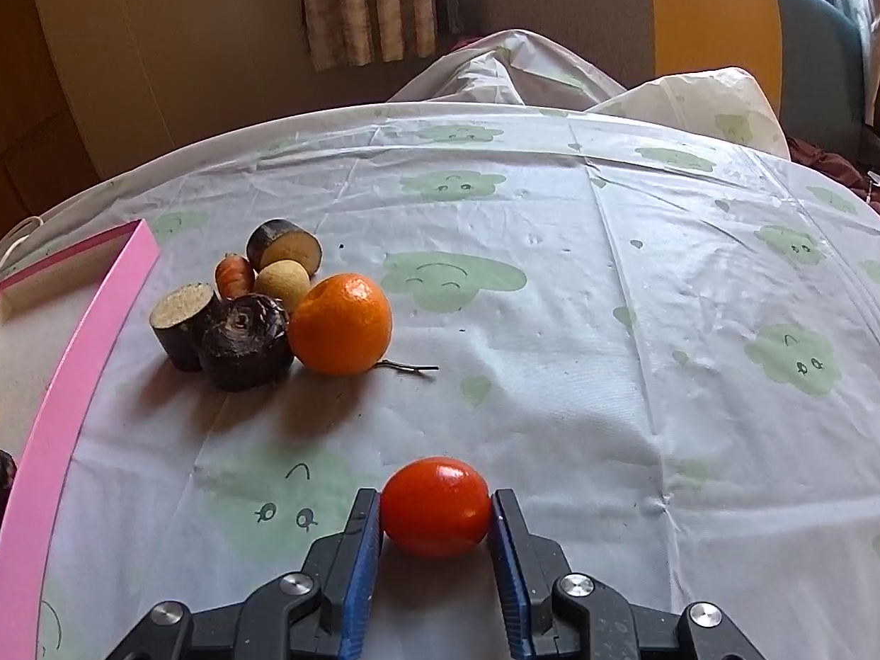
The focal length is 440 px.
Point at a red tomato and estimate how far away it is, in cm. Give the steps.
Position in the image: (435, 501)
Edge pixels: (381, 507), (490, 507)
Span in pixels = 490 - 381 = 109 px
Real span ≈ 3.0 cm
Distance from the camera = focal length × real span / span in pixels = 440 × 3.0 / 109 = 12.1 cm
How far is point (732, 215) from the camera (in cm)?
22.7
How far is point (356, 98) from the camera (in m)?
1.014
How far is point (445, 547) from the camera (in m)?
0.112
